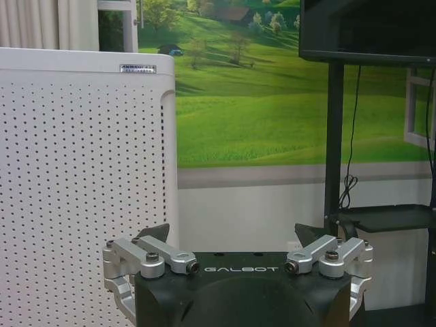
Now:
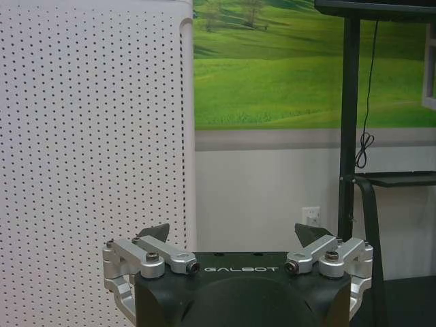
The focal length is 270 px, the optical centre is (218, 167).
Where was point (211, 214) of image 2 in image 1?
[197, 251]
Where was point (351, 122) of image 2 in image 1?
[335, 163]
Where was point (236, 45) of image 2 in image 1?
[221, 83]
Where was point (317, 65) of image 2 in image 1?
[303, 102]
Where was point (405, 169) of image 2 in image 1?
[388, 203]
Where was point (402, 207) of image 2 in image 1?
[385, 239]
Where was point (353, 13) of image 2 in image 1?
[337, 60]
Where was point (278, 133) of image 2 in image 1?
[264, 170]
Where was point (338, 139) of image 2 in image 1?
[323, 175]
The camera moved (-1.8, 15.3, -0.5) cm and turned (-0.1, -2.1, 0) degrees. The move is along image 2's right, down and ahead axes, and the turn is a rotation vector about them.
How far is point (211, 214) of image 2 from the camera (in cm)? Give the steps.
Match in image 1: (197, 251)
Lens distortion: small
Without the rotation = (197, 251) rotated by (0.1, 2.1, 0) degrees = (207, 250)
Parallax in y = 250 - 214 = 36 px
Pixels from centre = 250 - 167 = 83 px
Depth = (focal length * move down - pixels from centre * move ahead) / parallax = (270 * 15.3 - 83 * (-0.5)) / 36 = (4131 - (-41.5)) / 36 = 4172.5 / 36 = 115.9 cm
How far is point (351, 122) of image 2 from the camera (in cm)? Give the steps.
Match in image 1: (335, 163)
Lens distortion: small
Without the rotation = (335, 163) rotated by (0.1, 2.1, 0) degrees = (347, 162)
Parallax in y = 162 - 122 = 40 px
Pixels from centre = 162 - 167 = -5 px
Depth = (focal length * move down - pixels from centre * move ahead) / parallax = (270 * 15.3 - (-5) * (-0.5)) / 40 = (4131 - 2.5) / 40 = 4128.5 / 40 = 103.2 cm
